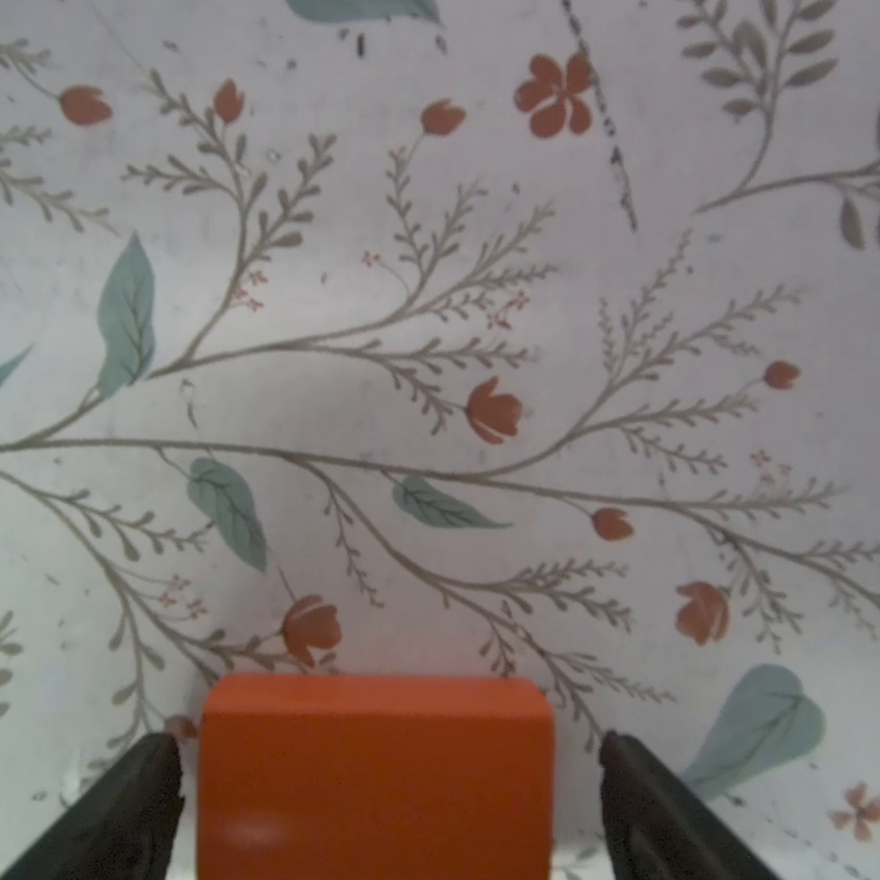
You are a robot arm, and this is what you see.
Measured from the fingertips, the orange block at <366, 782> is 0.007 m away.
